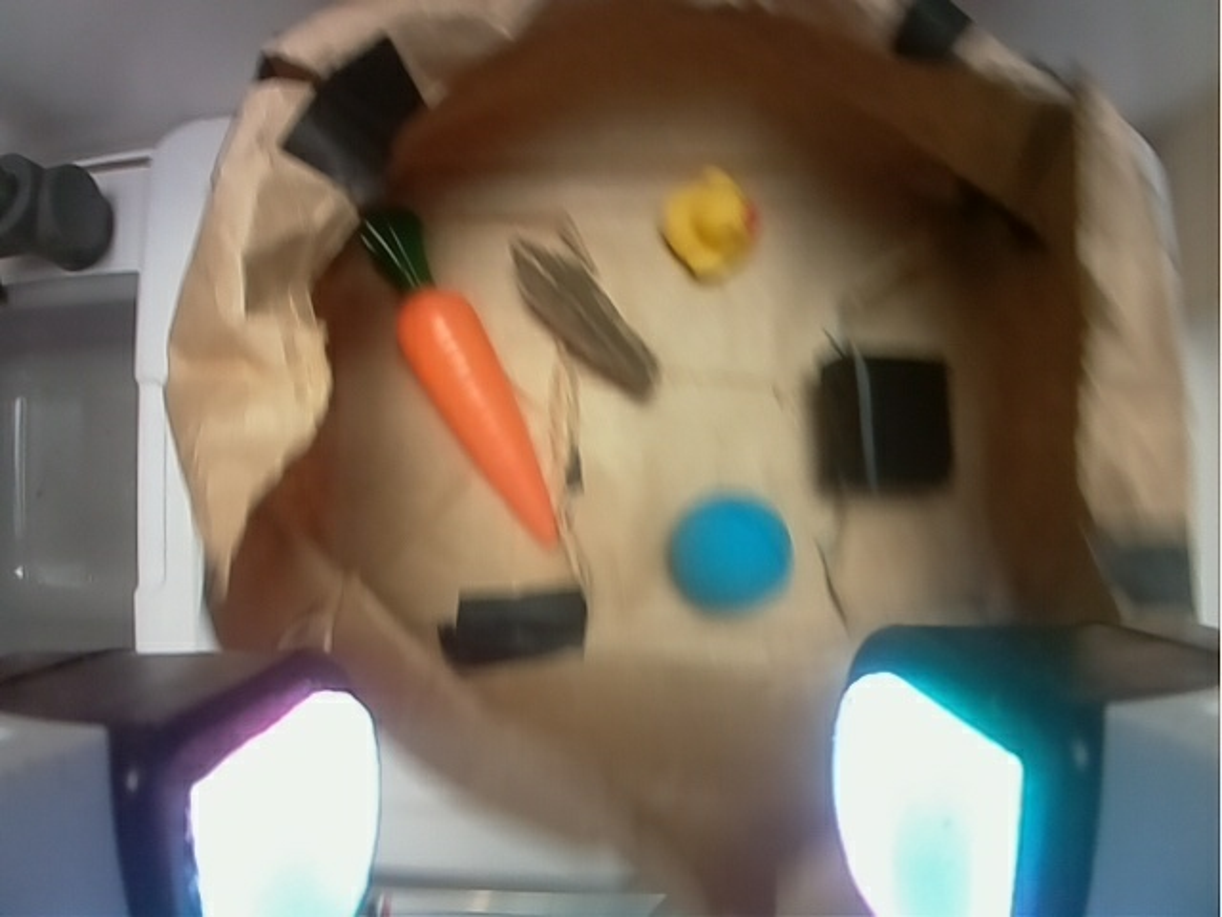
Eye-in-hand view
(1) What's the grasp width for the duck at <711, 224>? Tell me briefly.
Solution: 3.2 centimetres or so.
